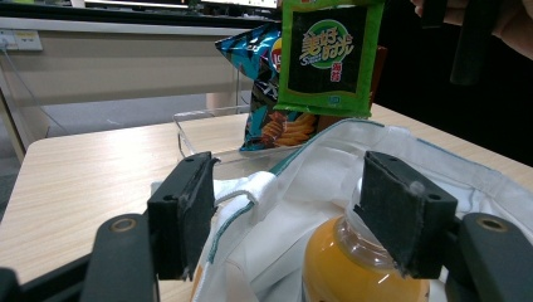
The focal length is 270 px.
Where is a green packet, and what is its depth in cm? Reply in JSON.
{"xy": [329, 29], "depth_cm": 28.9}
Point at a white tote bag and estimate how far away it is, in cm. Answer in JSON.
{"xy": [262, 261], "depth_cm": 27.0}
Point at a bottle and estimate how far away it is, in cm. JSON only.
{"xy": [350, 273], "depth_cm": 12.1}
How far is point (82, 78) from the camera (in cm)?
136.6
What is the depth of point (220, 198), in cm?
15.1
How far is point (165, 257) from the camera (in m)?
0.071
